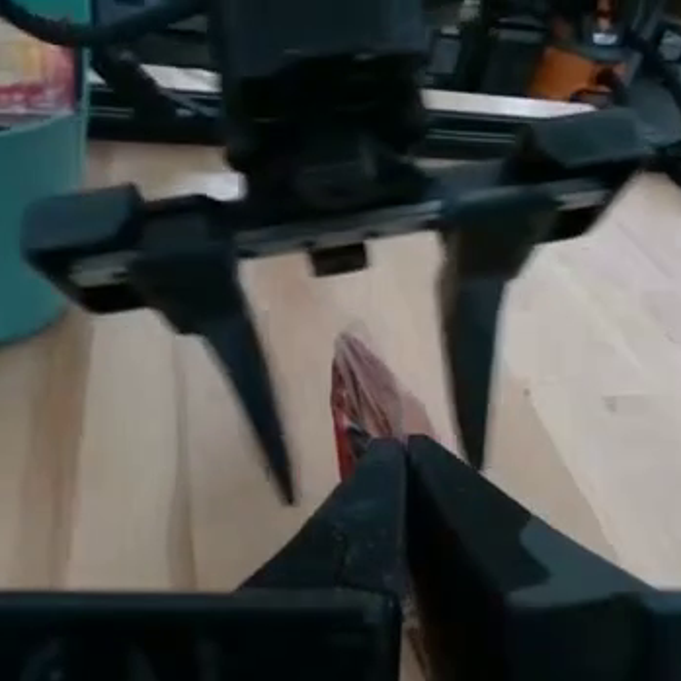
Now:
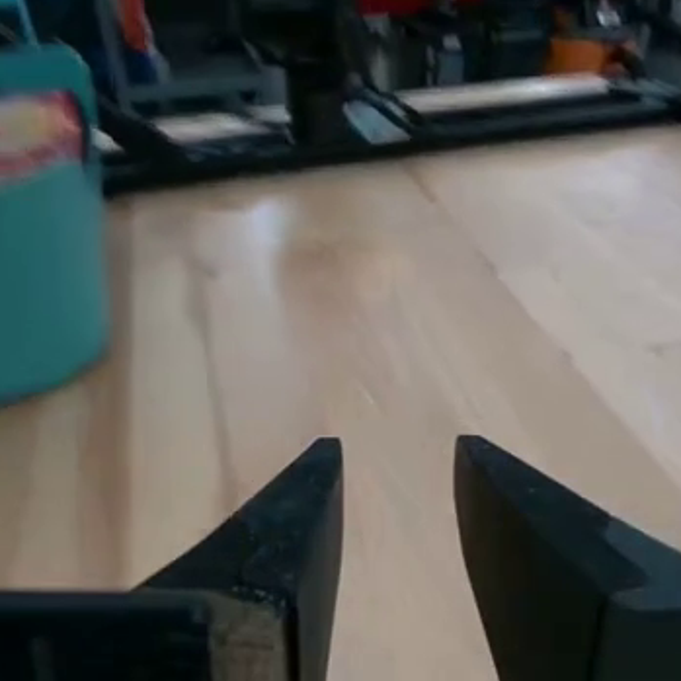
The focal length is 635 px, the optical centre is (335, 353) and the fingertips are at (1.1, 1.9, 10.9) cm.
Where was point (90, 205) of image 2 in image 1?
[75, 158]
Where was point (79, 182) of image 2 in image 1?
[70, 135]
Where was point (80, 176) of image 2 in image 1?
[72, 129]
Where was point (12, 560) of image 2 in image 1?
out of view
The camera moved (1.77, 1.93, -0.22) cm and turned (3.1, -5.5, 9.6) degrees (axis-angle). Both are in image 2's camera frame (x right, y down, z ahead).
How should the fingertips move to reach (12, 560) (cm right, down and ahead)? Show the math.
Match in image 1: out of view, so can't triangulate
Depth ≈ 25.0 cm
Right of the camera ≈ -12.9 cm
Down from the camera ≈ 8.3 cm
Offset = (right, down, depth) − fingertips = (-12.9, 8.3, 25.0) − (1.1, 1.9, 10.9) = (-14.0, 6.4, 14.1) cm
Is that point where the fingertips would close? no
